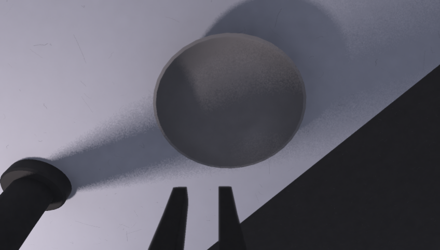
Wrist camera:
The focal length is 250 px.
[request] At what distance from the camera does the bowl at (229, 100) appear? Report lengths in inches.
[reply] 12.0
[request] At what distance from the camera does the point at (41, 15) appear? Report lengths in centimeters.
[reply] 25.7
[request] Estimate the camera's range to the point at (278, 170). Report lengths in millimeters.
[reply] 371
